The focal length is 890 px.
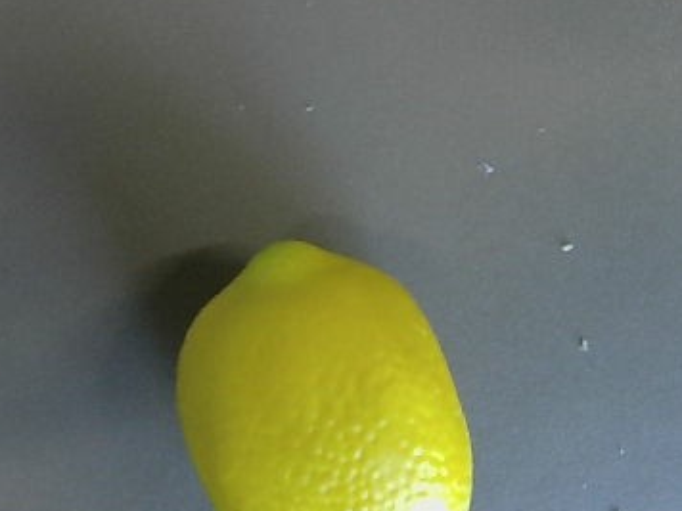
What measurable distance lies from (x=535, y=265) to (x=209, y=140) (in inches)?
3.78

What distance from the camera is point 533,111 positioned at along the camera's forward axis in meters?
0.242

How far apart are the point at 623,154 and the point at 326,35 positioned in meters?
0.091

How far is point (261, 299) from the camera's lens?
0.199 metres

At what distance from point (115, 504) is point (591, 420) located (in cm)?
13.3

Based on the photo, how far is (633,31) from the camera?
0.792ft

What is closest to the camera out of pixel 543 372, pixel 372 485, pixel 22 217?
pixel 372 485

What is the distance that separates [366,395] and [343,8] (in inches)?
4.11

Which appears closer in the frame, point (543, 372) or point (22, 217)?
point (22, 217)

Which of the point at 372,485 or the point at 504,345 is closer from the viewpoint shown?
the point at 372,485

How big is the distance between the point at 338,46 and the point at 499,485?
0.433 feet

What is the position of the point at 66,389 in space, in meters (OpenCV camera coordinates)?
(-0.070, 0.034, 0.239)

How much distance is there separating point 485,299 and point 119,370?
0.326 ft

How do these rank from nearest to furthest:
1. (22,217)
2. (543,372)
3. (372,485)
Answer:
(372,485), (22,217), (543,372)

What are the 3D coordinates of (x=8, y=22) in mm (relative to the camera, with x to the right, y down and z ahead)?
(-82, -58, 224)

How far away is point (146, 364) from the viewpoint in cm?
24.1

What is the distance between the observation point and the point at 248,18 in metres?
0.230

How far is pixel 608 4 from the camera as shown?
0.786 ft

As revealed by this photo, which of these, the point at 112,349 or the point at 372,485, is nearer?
the point at 372,485

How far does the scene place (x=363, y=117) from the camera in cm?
23.7

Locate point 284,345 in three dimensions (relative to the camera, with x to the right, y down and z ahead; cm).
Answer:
(-1.2, 1.9, 19.2)

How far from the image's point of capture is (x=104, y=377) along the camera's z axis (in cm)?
24.0

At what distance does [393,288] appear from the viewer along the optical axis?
0.208 m
